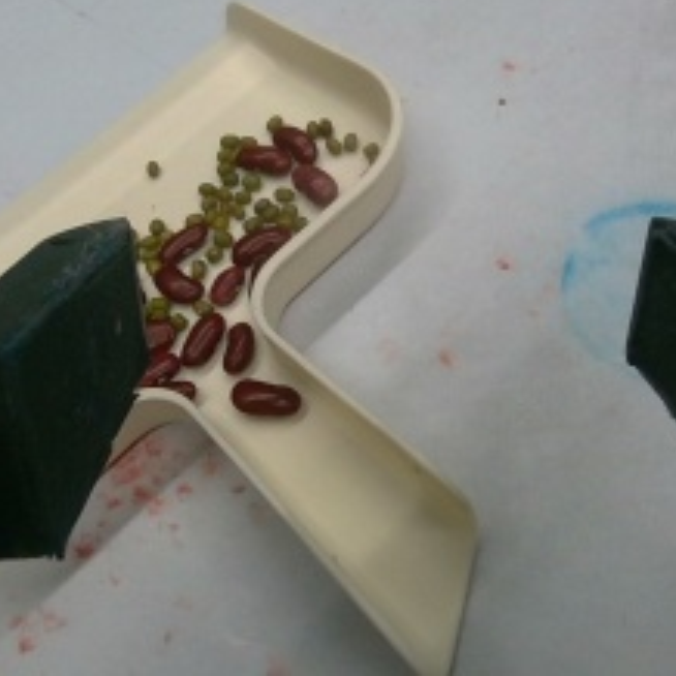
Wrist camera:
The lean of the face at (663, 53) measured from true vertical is 90°.
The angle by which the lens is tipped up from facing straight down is 31°.
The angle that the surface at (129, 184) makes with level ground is 1°.
